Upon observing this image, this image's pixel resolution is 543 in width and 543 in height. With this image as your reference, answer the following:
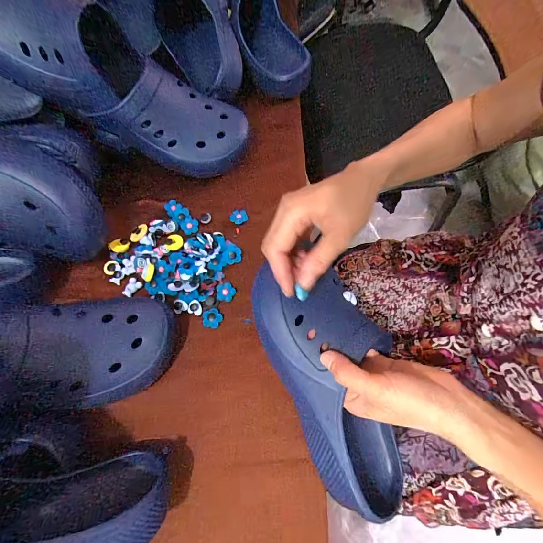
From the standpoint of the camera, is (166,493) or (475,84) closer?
(166,493)

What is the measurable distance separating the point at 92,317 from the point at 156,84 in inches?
11.62

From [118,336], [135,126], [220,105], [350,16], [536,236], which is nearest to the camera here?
[536,236]

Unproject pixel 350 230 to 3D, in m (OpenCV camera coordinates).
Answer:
(0.070, -0.036, 0.268)

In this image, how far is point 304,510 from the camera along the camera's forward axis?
31.2cm

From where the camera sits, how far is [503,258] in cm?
28.2

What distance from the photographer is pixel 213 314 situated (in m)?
0.388

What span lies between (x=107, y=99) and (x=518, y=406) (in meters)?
0.540

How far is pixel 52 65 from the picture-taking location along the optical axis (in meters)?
0.340

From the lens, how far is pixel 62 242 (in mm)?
389

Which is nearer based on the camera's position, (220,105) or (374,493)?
(374,493)

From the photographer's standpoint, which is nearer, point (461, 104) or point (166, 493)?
point (166, 493)

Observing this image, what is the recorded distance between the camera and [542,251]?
0.243 m

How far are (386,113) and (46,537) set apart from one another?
123.8 centimetres

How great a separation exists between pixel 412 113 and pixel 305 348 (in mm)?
1105

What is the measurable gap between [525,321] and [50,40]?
21.42 inches

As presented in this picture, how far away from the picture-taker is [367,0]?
1524mm

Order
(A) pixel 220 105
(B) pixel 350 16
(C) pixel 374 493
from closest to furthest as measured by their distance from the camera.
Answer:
1. (C) pixel 374 493
2. (A) pixel 220 105
3. (B) pixel 350 16

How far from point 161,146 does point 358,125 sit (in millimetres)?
827

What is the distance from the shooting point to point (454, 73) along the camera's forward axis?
1.494 metres

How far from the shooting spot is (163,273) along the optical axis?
41.3 centimetres

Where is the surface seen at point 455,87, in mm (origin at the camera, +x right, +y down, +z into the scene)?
(949, -947, 1564)

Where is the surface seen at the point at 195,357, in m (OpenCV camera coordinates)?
(-0.095, 0.107, 0.377)
